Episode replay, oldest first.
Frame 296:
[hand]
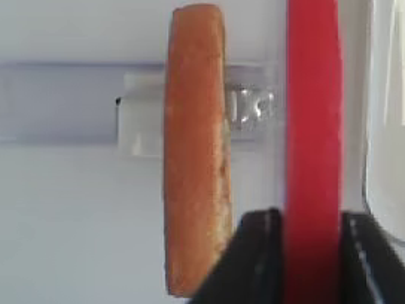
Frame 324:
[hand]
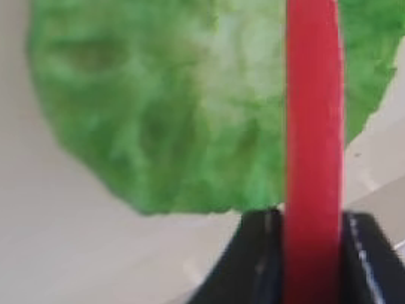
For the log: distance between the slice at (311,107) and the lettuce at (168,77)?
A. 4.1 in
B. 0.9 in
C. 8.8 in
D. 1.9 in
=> A.
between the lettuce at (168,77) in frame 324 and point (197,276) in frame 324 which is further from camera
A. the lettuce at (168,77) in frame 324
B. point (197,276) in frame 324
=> B.
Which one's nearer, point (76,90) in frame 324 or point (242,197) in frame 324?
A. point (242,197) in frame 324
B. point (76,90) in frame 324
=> B.
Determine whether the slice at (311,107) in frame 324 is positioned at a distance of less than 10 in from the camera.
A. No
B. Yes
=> B.
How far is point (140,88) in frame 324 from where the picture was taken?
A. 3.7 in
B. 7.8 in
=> B.
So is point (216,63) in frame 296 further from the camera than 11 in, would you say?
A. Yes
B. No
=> B.
